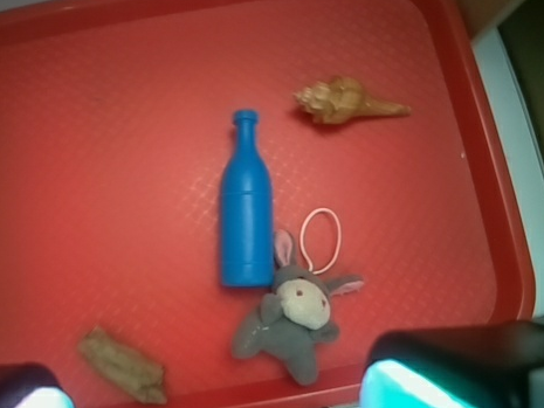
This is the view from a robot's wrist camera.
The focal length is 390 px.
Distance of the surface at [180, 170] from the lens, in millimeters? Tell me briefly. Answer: The camera sees the surface at [180, 170] at a depth of 254 millimeters.
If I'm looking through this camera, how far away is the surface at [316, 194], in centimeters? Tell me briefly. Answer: The surface at [316, 194] sits 26 centimeters from the camera.
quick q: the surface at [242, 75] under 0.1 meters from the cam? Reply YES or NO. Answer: NO.
